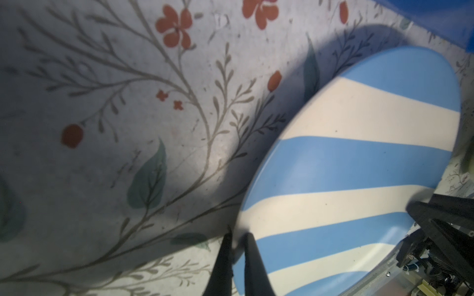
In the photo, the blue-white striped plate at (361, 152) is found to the right of the gripper.
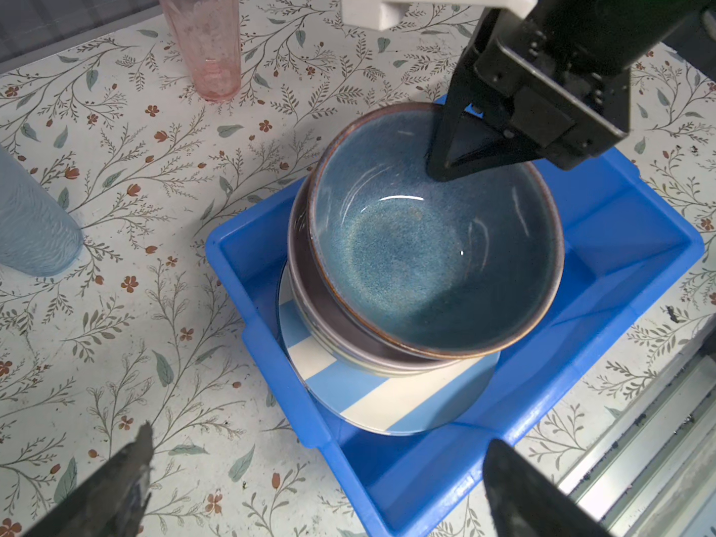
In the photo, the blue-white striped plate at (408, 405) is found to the right of the gripper.
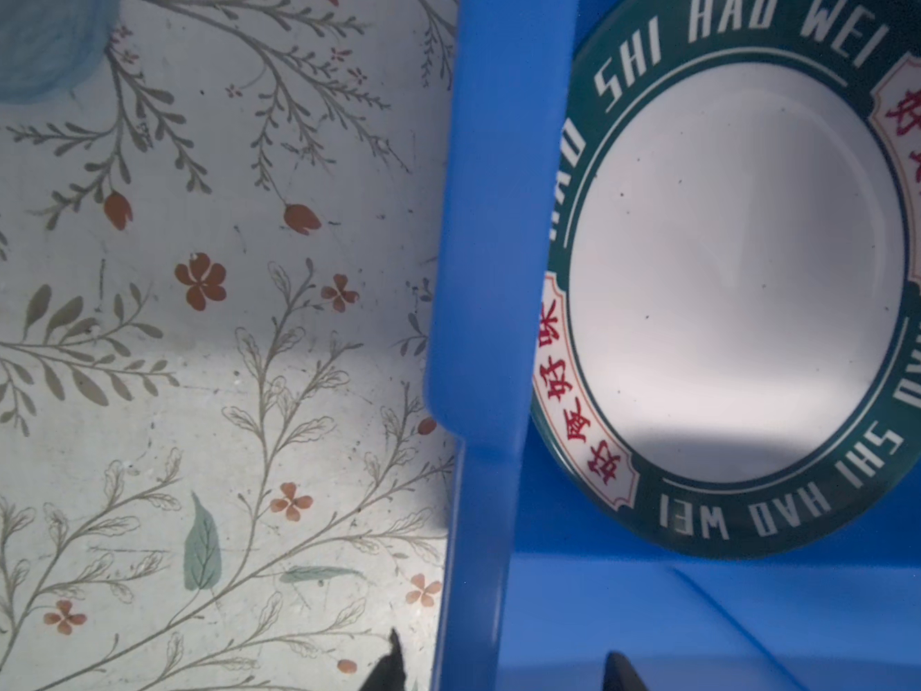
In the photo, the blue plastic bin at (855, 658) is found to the right of the gripper.
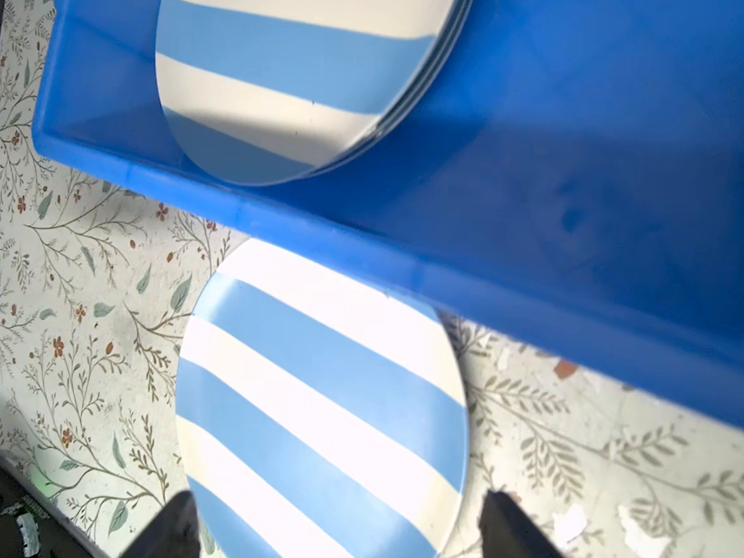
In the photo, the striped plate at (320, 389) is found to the left of the gripper.
